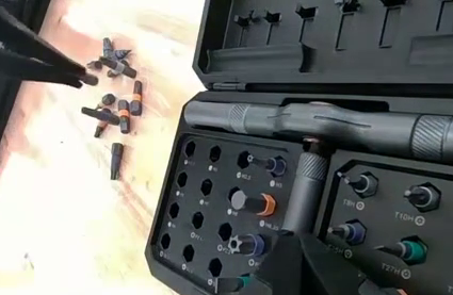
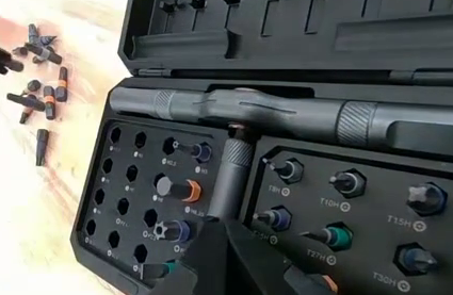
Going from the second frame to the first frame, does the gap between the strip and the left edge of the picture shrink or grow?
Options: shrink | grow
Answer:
grow
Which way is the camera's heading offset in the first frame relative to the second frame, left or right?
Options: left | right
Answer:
left
